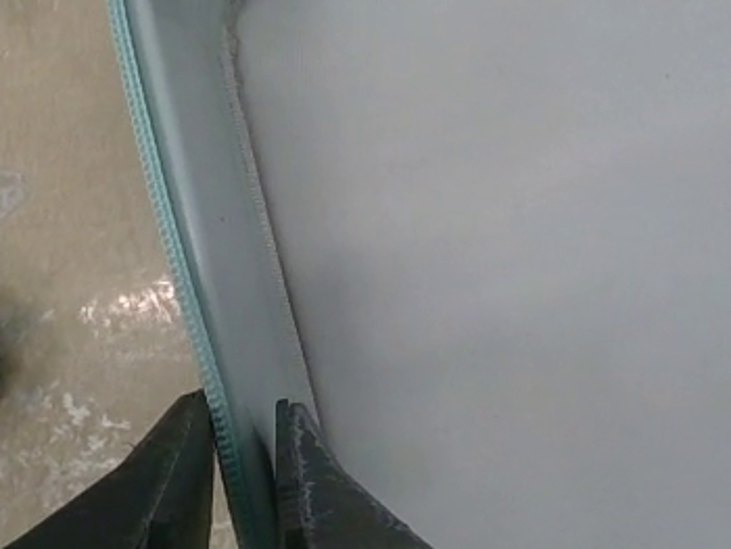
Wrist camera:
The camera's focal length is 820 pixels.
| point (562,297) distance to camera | 8.2 inches. |
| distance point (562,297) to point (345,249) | 2.2 inches. |
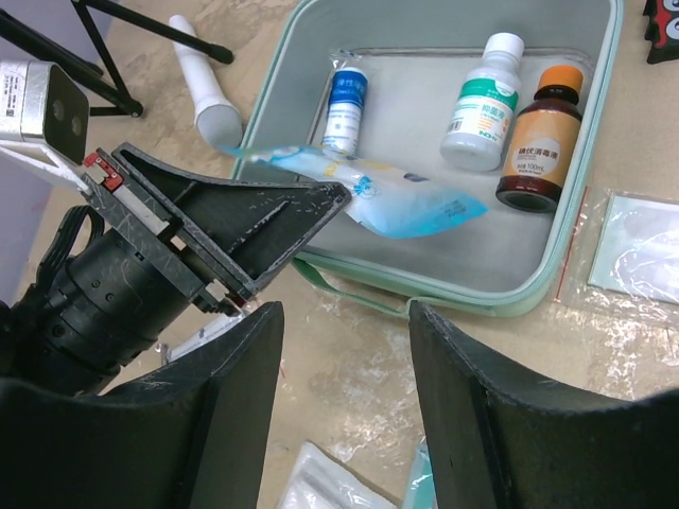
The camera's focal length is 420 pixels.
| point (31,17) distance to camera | 24.1 inches. |
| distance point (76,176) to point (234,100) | 13.0 inches. |
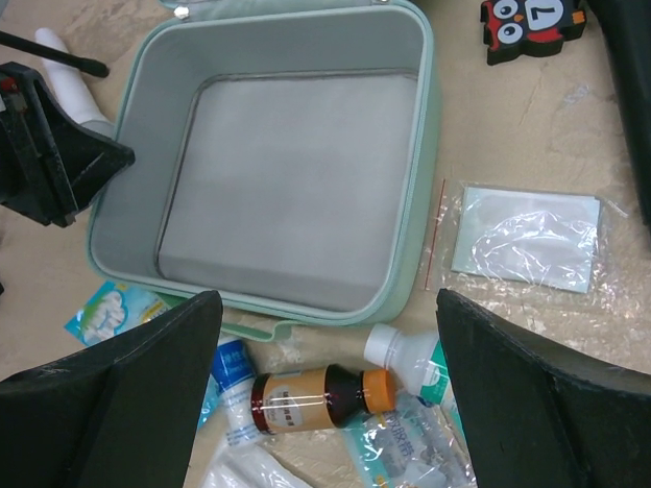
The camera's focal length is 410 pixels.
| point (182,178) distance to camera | 15.9 inches. |
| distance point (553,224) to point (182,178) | 12.9 inches. |
